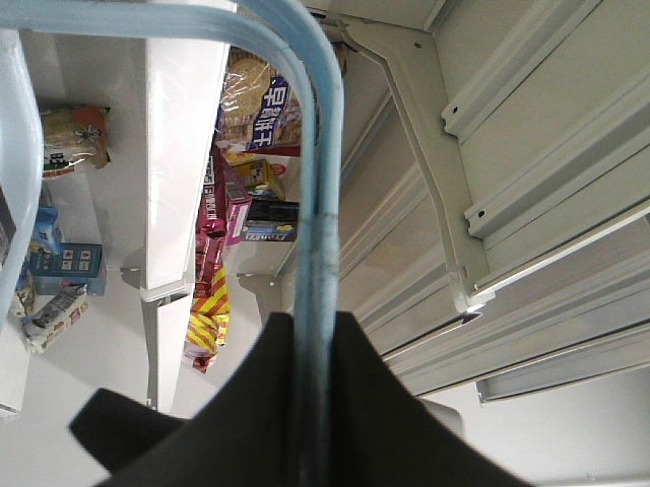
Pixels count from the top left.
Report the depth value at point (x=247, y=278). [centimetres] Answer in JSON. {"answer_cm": 134.1}
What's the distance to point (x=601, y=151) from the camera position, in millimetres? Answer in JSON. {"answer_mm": 350}
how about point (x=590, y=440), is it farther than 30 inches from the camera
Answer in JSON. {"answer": true}
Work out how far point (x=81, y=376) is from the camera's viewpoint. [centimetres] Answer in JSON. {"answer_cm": 129.4}
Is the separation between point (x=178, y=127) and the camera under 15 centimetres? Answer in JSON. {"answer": false}
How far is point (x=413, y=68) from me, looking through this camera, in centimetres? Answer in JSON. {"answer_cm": 58.9}
